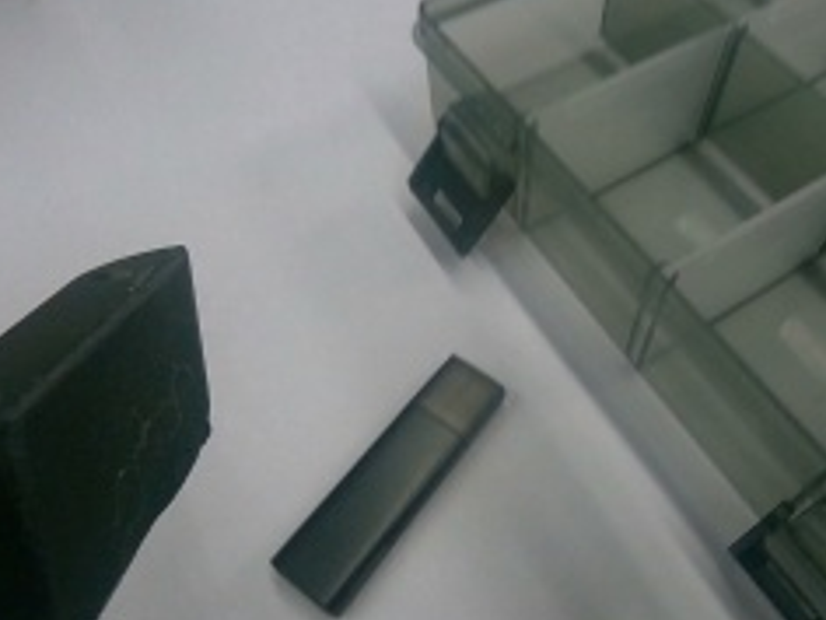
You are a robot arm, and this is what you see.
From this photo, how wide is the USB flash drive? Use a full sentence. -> Width-wise, the USB flash drive comes in at 16 mm.
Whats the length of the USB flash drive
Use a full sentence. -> The overall length of the USB flash drive works out to 60 mm.
